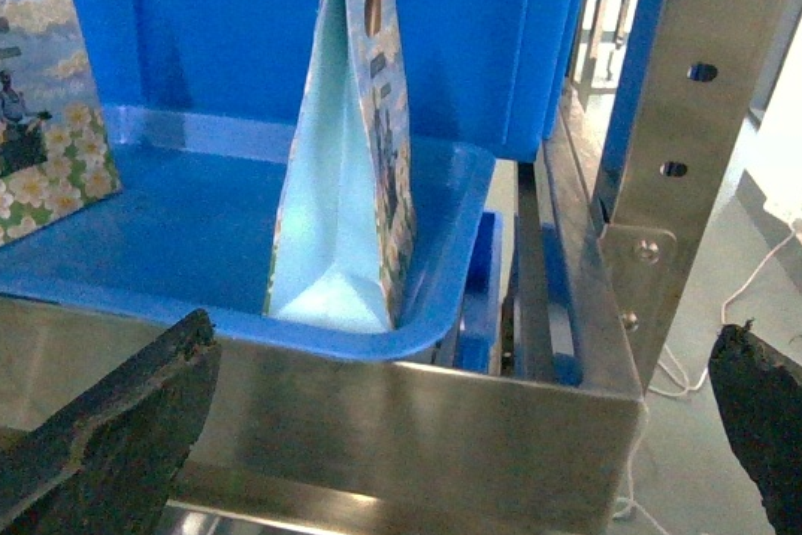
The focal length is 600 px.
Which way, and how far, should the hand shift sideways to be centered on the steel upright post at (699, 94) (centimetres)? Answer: Right: 12 cm
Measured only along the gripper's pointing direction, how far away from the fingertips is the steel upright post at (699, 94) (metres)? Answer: Approx. 0.18 m
